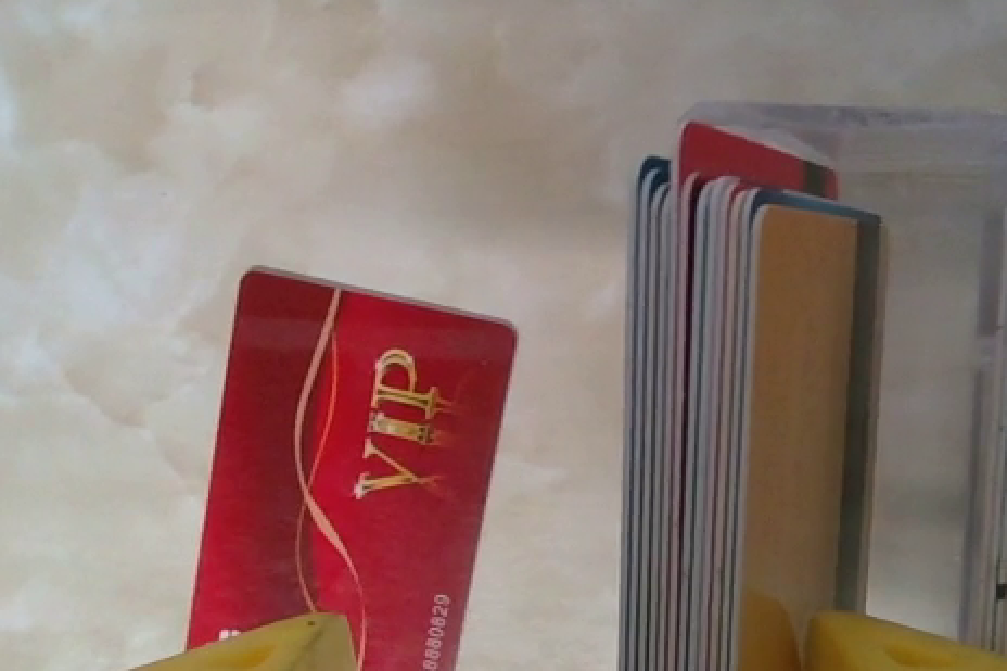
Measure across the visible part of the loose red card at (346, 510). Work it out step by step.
Physical size: about 5.4 cm
Edges: (212, 485), (479, 535)
Size in pixels = sqrt((479 - 212)^2 + (535 - 485)^2) = 272 px
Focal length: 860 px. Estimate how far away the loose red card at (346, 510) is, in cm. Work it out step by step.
Distance from the camera = focal length * physical size / size in pixels = 860 * 5.4 / 272 = 17.1 cm
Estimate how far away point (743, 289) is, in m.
0.084
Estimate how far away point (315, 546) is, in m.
0.165
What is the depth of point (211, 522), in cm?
16.7
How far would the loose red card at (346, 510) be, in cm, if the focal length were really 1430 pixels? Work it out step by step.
Distance from the camera = focal length * physical size / size in pixels = 1430 * 5.4 / 272 = 28.4 cm
